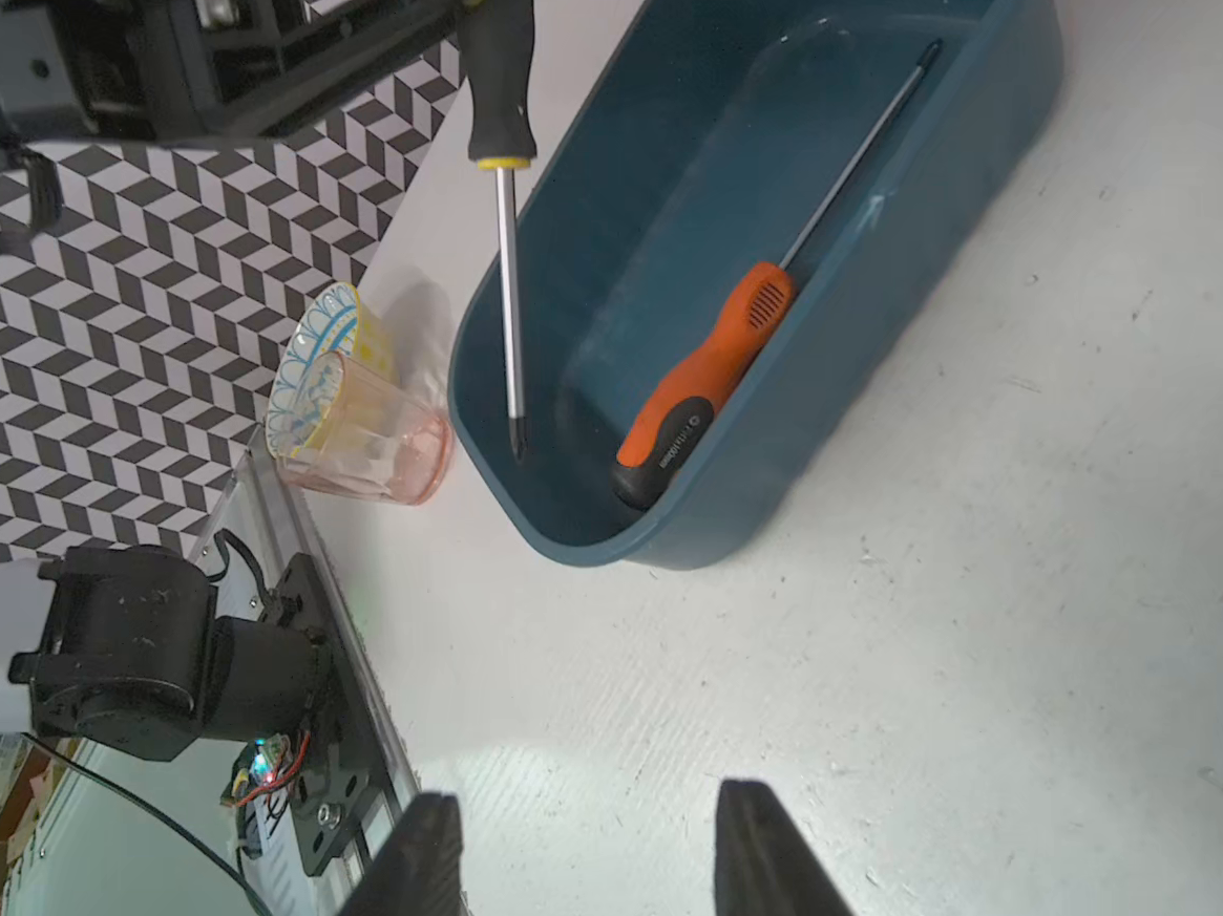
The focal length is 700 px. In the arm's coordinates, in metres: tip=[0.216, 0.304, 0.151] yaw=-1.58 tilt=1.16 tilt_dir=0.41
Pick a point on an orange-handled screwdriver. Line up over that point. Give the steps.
Orange-handled screwdriver: at (702, 370)
Where the gripper would land: (935, 834)
Gap right in the image ≈ -0.038 m
Gap up in the image ≈ 0.142 m
Image right, in the arm's axes = (cos(yaw), sin(yaw)) = (cos(-1.58), sin(-1.58)) = (-0.009, -1.000)
Image up, in the arm's axes = (-sin(yaw), cos(yaw)) = (1.000, -0.009)
Move = gap right * image right + gap up * image up = -0.038 * (-0.009, -1.000) + 0.142 * (1.000, -0.009) = (0.142, 0.037) m
Target = tip + move = (0.216, 0.304) + (0.142, 0.037) = (0.358, 0.341) m
Length of the move = sqrt(0.142^2 + 0.037^2) = 0.147 m
Lined up before the move (within 0.02 m)? 0.147 >= 0.02, so no
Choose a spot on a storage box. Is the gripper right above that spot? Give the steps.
Storage box: at (827, 327)
Where the gripper would land: (935, 834)
Gap right in the image ≈ 0.018 m (as if seen from straight overhead; perspective puts the point's pixel left of the landing spot)
Gap up in the image ≈ 0.116 m
Image right, in the arm's axes = (cos(yaw), sin(yaw)) = (cos(-1.58), sin(-1.58)) = (-0.009, -1.000)
Image up, in the arm's axes = (-sin(yaw), cos(yaw)) = (1.000, -0.009)
Move = gap right * image right + gap up * image up = 0.018 * (-0.009, -1.000) + 0.116 * (1.000, -0.009) = (0.116, -0.019) m
Target = tip + move = (0.216, 0.304) + (0.116, -0.019) = (0.332, 0.285) m
Length of the move = sqrt(0.116^2 + (-0.019)^2) = 0.118 m
Lined up (within 0.02 m)? 0.118 >= 0.02, so no
